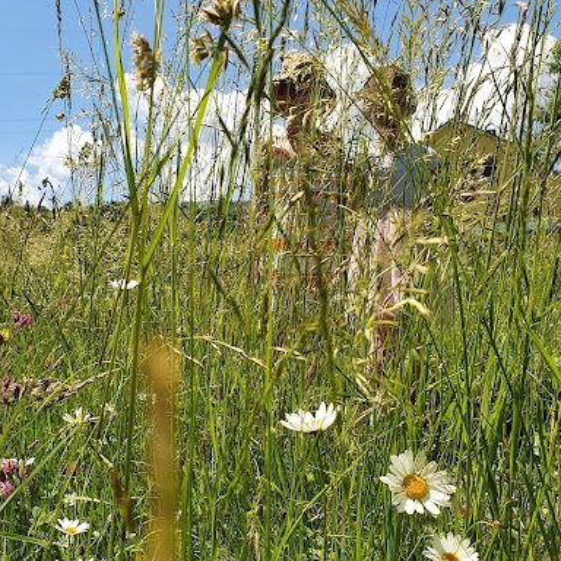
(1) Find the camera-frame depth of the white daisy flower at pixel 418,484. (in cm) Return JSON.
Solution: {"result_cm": 73.3}
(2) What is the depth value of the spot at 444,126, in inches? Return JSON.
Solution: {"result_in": 42.6}
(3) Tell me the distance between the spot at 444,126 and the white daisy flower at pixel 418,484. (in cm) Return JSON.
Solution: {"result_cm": 45.3}
